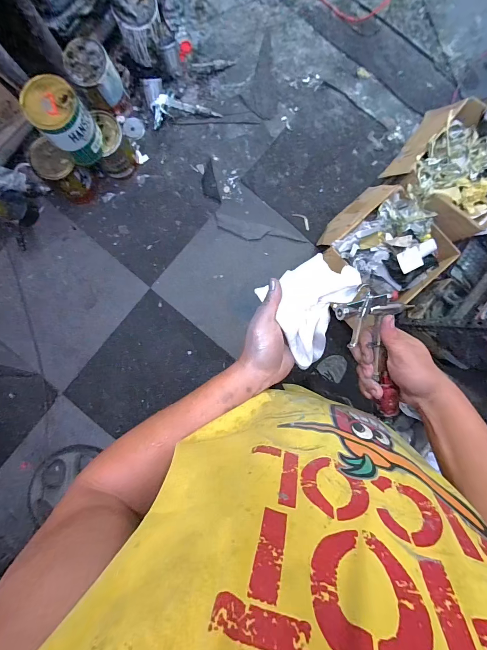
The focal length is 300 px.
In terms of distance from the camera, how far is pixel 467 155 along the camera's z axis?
1097 mm

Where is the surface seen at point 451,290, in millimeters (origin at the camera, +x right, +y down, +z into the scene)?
(808, -135, 1180)

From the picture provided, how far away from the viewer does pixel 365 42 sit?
1.37m

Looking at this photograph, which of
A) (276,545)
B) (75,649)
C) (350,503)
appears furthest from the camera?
(350,503)

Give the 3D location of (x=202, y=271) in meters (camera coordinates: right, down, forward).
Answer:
(-0.182, -0.239, 1.357)

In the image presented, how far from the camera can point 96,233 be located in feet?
4.53

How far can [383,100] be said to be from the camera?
1.36 meters

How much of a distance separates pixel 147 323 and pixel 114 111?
94.8cm

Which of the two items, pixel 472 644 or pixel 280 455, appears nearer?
pixel 472 644

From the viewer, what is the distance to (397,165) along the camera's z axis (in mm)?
1168

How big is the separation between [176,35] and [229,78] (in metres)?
0.29

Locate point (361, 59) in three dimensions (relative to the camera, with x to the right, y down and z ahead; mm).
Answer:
(527, -1189, 1360)

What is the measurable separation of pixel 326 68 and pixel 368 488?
5.673 ft

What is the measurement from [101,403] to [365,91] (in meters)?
1.84

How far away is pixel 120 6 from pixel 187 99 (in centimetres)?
34.8

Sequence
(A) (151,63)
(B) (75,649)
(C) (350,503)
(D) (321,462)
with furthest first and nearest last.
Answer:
(A) (151,63)
(D) (321,462)
(C) (350,503)
(B) (75,649)

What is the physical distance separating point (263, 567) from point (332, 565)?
0.145ft

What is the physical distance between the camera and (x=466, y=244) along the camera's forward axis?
1.26 m

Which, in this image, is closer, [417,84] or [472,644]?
[472,644]

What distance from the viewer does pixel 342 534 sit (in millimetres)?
204

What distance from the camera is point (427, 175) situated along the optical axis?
3.563 ft

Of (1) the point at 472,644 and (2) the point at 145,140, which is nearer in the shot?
(1) the point at 472,644

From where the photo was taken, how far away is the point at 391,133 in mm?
1338
